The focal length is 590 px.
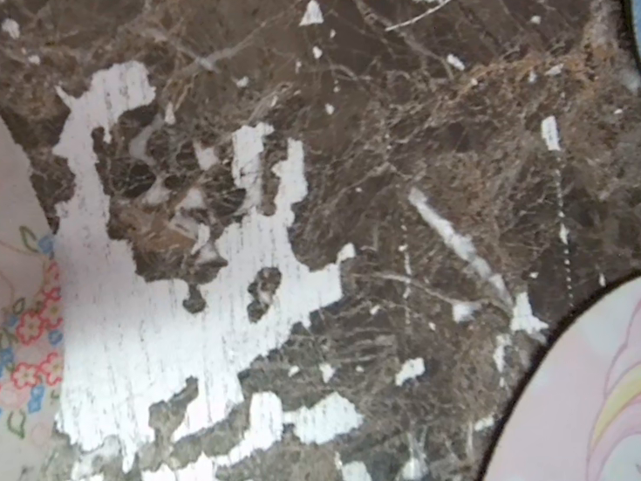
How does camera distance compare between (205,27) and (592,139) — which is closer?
(205,27)

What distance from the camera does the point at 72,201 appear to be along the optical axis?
0.425 ft

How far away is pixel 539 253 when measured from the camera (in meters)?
0.221

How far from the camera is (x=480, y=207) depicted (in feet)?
0.667

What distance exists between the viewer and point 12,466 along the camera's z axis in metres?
0.127

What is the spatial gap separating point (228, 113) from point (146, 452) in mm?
85

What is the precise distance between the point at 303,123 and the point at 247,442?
0.275 feet

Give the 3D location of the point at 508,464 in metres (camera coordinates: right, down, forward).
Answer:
(0.059, 0.070, 0.223)

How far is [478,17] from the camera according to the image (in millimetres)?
193

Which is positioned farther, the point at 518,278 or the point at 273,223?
the point at 518,278

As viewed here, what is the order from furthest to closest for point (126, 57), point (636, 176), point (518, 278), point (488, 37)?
point (636, 176), point (518, 278), point (488, 37), point (126, 57)

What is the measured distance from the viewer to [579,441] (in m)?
0.242

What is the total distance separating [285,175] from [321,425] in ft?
0.230

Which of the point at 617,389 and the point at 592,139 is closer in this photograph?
the point at 592,139

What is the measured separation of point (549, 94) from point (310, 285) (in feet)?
0.336

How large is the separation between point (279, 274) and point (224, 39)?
0.060m

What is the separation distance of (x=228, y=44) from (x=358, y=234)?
2.49 inches

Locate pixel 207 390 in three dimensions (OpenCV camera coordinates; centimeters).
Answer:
(-3.1, 3.8, 15.7)

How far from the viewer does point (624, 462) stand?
25.8 cm

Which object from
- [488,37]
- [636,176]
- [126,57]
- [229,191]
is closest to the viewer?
[126,57]

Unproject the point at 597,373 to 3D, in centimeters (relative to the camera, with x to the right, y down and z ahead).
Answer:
(9.2, 4.3, 24.2)

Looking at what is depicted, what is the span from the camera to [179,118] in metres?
0.142

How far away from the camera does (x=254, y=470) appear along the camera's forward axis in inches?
6.61
